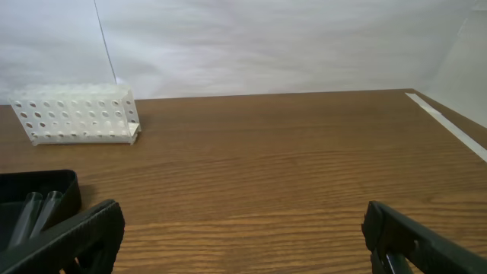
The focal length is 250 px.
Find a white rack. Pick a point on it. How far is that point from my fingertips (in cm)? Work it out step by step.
Where the fingertips would meet: pixel (244, 213), depth: about 9.8 cm
White rack: pixel (68, 113), depth: about 41.2 cm
Forward = object depth - fingertip depth = 41.2 - 9.8 = 31.4 cm
Right of the fingertips: about -29.3 cm
Down from the fingertips: about -7.2 cm
Straight-line distance = sqrt(forward^2 + right^2 + down^2) = sqrt(31.4^2 + (-29.3)^2 + (-7.2)^2) = 43.5 cm
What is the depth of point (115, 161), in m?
0.401
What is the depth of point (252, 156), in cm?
41.8
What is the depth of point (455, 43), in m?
0.619
